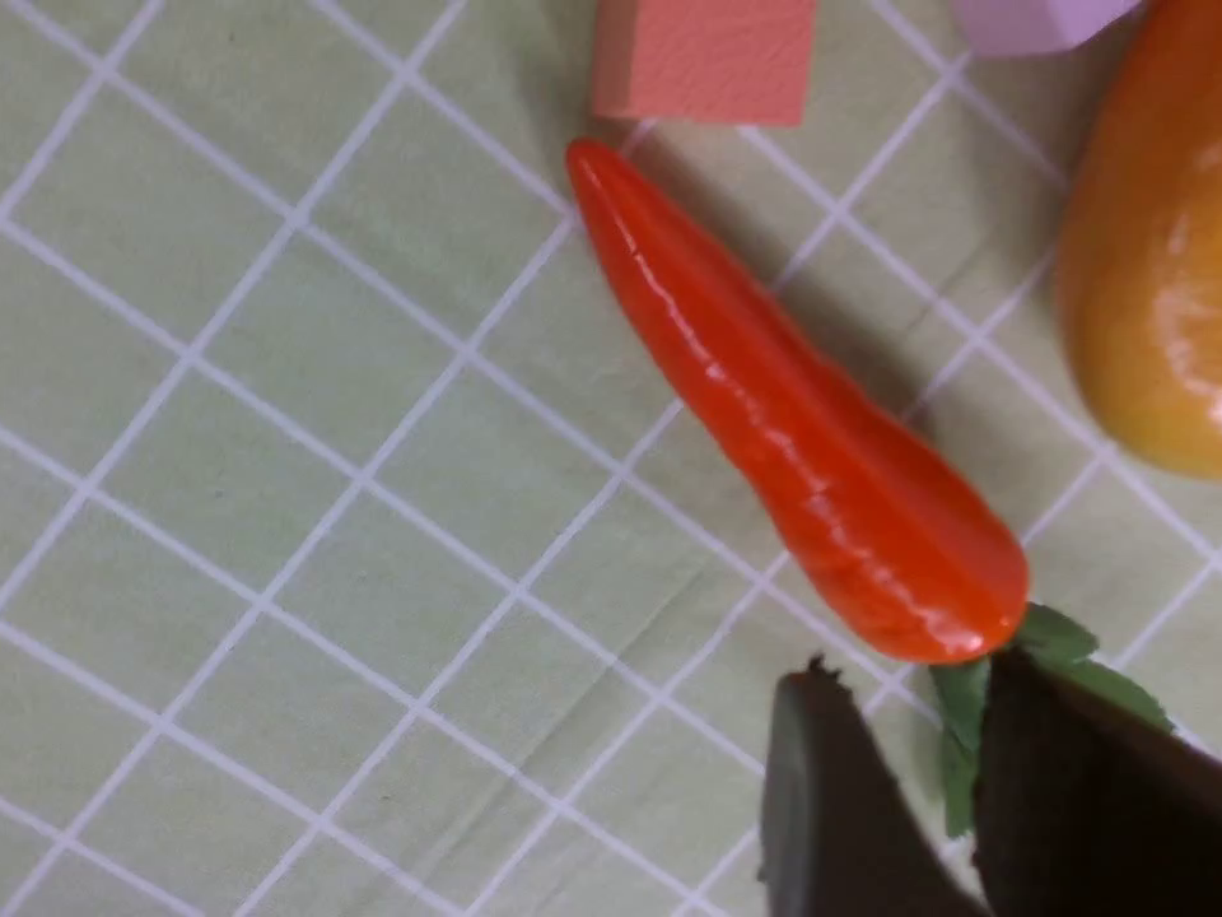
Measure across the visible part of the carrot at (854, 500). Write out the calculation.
True size ~ 12.8 cm
Opposite edges: (588, 235), (1000, 646)
Size in the image = sqrt((1000 - 588)**2 + (646 - 235)**2) = 582 px
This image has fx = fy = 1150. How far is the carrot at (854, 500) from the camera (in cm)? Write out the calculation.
Distance from the camera = focal length * true size / size in the image = 1150 * 12.8 / 582 = 25.3 cm
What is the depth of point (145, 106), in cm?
24.8
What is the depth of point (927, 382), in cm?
28.9
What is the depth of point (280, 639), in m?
0.279
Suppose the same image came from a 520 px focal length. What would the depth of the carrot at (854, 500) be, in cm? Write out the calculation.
Distance from the camera = focal length * true size / size in the image = 520 * 12.8 / 582 = 11.4 cm
